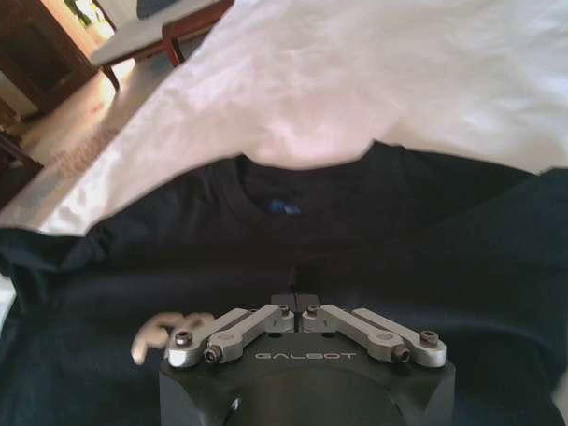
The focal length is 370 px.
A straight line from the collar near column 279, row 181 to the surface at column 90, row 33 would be 5.181 m long.
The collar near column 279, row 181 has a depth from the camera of 0.389 m.
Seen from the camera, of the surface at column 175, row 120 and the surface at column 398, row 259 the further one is the surface at column 175, row 120.
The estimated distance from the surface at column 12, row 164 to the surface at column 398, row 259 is 3.518 m.
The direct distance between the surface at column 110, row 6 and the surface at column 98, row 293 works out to 4.171 m.
